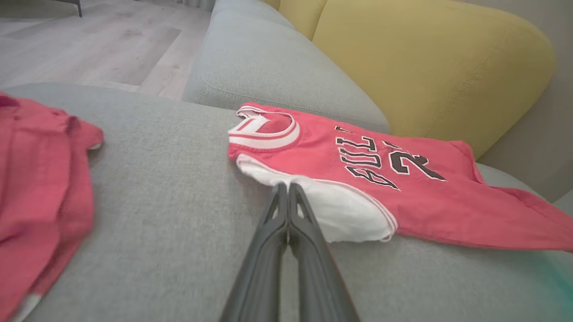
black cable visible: NO
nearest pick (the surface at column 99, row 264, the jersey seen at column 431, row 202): the surface at column 99, row 264
